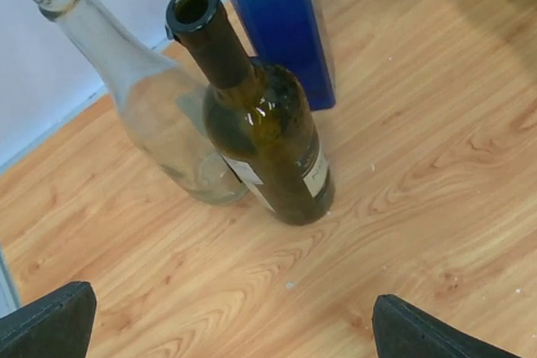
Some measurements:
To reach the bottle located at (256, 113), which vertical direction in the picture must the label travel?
up

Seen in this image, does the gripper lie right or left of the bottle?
left

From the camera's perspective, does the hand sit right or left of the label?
left

